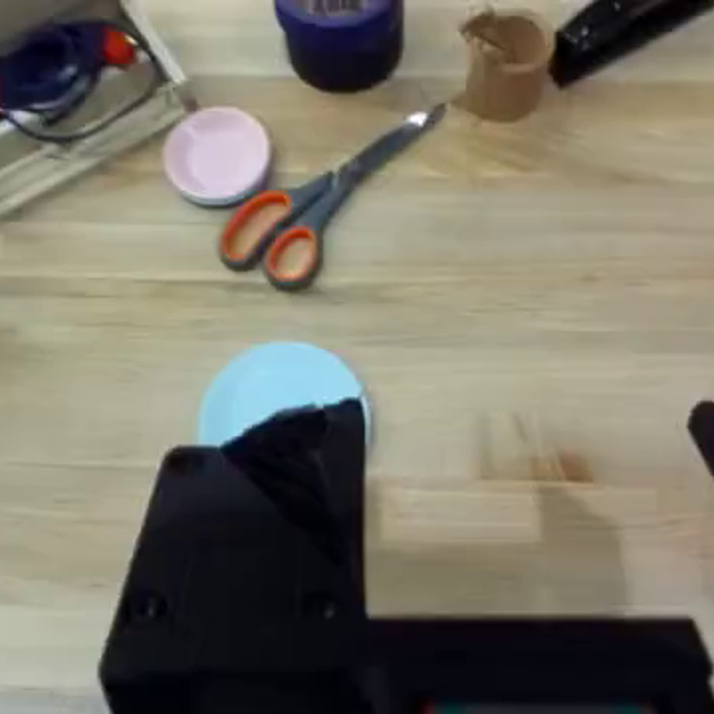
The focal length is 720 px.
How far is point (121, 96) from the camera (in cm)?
54.1
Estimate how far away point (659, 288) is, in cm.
51.3
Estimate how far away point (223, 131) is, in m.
0.55
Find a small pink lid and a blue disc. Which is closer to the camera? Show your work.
Small pink lid: at (219, 141), depth ≈ 55.2 cm
Blue disc: at (284, 375), depth ≈ 49.9 cm
Compare the depths: 49.9 < 55.2
Answer: blue disc
